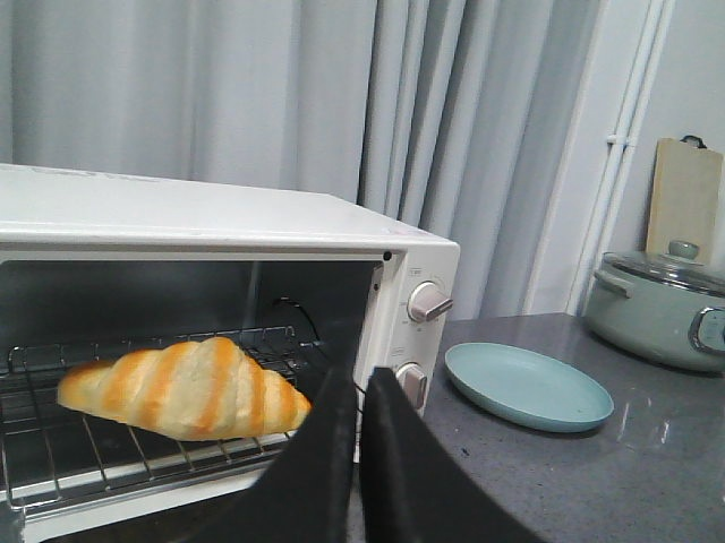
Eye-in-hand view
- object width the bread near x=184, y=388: 63 mm.
